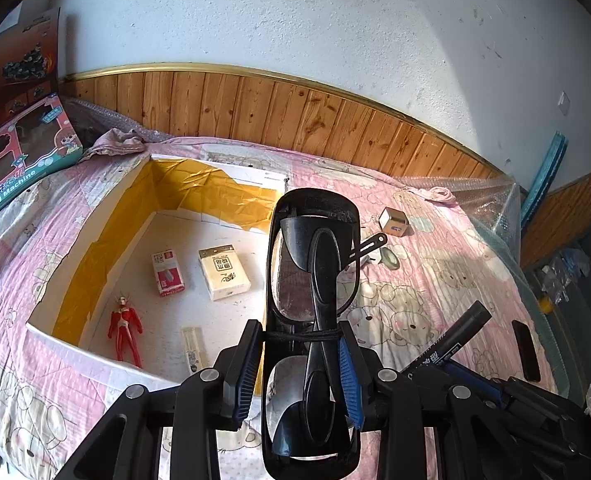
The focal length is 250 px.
[request] How much distance separates the camera from the spot at pixel (368,456)? Give it in m.
[reply] 0.209
[request] How much distance separates the camera from the white box @ (104,212)? Give it in m.
[reply] 0.250
[request] How much distance separates the camera from the white stick @ (193,349)? Give it in m.
[reply] 0.262
[request] How much distance separates the camera from the spot at pixel (281,214)? Give it in m.
[reply] 0.125
[request] How much distance separates the camera from the wood-panelled wall @ (257,105)? Give it in m.
[reply] 0.612
[request] How much distance separates the camera from the tissue pack @ (224,272)? Give it in m.
[reply] 0.332
